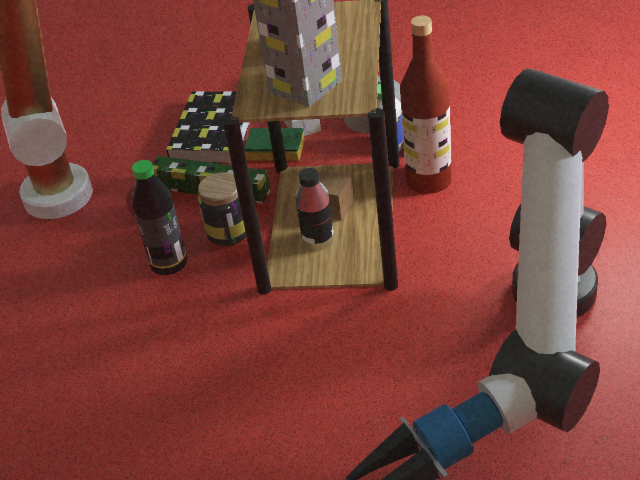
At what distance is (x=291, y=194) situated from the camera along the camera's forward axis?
1763 mm

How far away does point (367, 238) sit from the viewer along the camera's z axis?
166.3cm

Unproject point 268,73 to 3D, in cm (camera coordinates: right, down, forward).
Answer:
(-6.9, -22.2, 141.2)

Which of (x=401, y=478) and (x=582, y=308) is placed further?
(x=582, y=308)

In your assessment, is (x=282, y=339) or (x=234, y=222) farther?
(x=234, y=222)

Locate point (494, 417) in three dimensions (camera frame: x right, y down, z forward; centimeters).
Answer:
(20.2, 20.6, 122.9)

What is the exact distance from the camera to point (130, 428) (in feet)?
4.718

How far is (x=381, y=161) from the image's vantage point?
141.5 centimetres

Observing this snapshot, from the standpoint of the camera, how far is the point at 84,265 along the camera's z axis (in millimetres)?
1694

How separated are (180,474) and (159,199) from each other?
41.6 cm

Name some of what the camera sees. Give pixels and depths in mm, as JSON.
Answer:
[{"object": "jar", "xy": [221, 209], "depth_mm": 1636}]

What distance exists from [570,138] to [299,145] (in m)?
0.671

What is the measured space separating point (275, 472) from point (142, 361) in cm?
28.8

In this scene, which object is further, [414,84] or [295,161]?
[295,161]

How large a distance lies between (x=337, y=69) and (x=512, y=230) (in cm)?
32.5

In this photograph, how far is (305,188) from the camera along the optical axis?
5.203 ft

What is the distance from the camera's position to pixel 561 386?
1.204m

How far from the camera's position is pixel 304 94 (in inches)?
54.69
